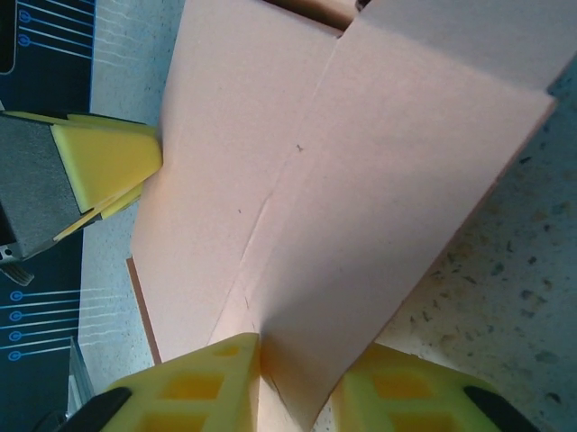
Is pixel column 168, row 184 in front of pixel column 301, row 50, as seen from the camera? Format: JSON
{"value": false}
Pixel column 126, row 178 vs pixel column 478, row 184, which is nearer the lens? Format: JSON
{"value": "pixel column 478, row 184"}
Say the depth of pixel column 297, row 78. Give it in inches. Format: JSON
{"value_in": 3.3}
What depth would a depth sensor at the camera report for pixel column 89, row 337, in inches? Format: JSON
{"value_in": 20.4}
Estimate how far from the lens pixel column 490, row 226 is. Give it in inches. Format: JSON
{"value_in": 3.4}
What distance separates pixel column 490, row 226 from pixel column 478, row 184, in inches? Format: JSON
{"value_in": 1.7}
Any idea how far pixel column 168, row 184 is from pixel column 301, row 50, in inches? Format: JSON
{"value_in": 3.7}
